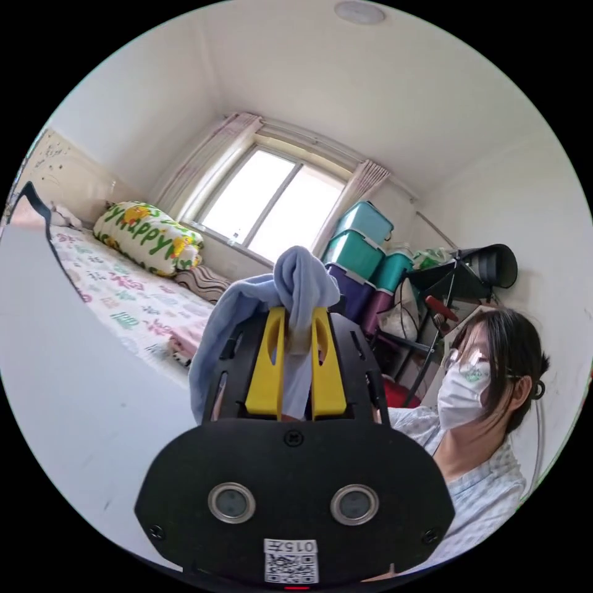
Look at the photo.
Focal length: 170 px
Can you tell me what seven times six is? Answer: Forty-two
What's the spatial distance between the spot at pixel (233, 278) and the pillow at (148, 238)? Answer: 0.93 m
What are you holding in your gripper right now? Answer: I'm holding a piece of light blue fabric.
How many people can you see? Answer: I can see one person.
What's the range from the camera to the spot at pixel (233, 278)? Answer: 1.74 m
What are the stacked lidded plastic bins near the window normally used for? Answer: Storing household items
Compute the depth of the pillow at (148, 238) in camera coordinates. Answer: 1.01 m
